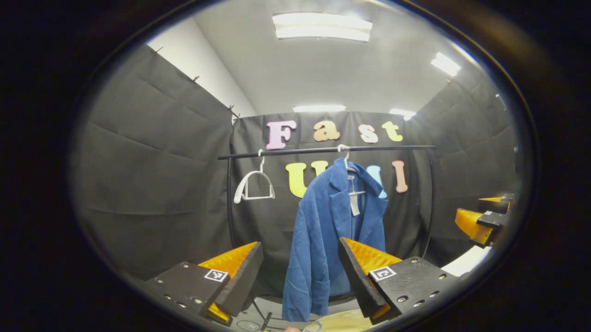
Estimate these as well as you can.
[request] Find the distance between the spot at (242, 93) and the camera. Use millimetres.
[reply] 2179mm
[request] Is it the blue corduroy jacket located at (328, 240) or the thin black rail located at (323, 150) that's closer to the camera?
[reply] the blue corduroy jacket
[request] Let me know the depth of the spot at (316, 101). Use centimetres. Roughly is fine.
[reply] 270cm
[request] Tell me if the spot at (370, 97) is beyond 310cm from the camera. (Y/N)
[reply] N
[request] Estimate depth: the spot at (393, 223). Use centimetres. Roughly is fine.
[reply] 81cm
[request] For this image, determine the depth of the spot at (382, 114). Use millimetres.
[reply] 1146mm
